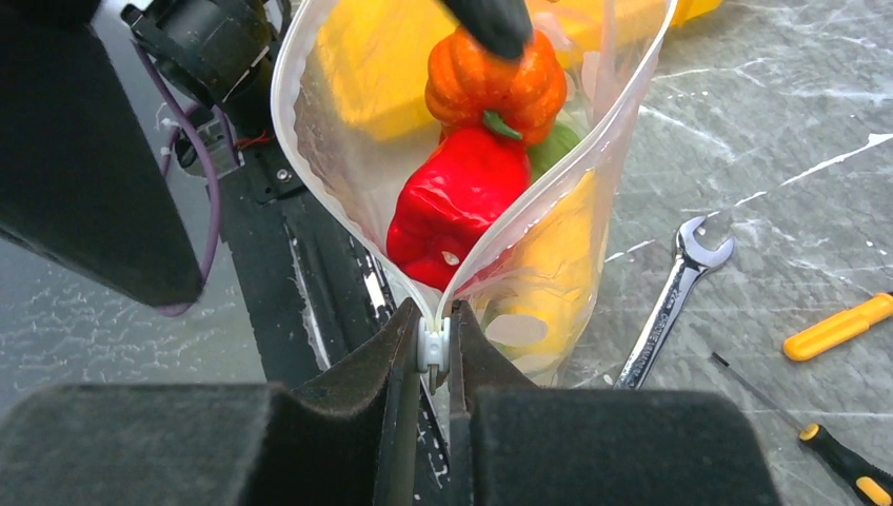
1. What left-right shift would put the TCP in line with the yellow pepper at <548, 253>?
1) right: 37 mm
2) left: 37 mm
1) right: 37 mm
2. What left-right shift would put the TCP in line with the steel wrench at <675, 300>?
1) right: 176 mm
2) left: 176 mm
1) right: 176 mm
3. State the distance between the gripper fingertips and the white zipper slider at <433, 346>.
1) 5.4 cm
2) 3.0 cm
2) 3.0 cm
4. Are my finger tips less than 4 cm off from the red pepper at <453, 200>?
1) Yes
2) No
2) No
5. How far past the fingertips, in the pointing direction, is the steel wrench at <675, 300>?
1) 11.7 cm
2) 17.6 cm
1) 11.7 cm
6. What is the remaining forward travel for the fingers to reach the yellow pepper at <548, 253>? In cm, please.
1.8 cm
